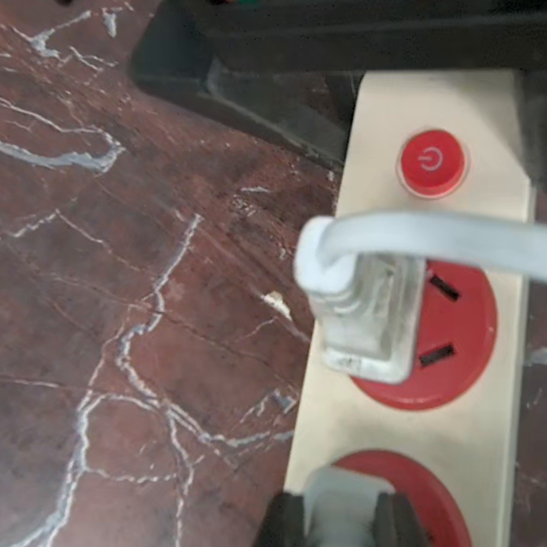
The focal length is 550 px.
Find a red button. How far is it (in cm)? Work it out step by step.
Position in the image: (429, 157)
Edges: (402, 179), (463, 148)
Size in the image = √((463 - 402)² + (179 - 148)²) = 68 px
Real size ≈ 1.6 cm
Distance = focal length · real size / size in the image = 550 · 1.6 / 68 = 12.9 cm
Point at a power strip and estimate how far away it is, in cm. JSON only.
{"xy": [457, 437], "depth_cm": 11.2}
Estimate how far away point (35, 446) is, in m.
0.141
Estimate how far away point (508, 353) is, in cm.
11.4
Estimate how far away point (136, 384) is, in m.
0.147
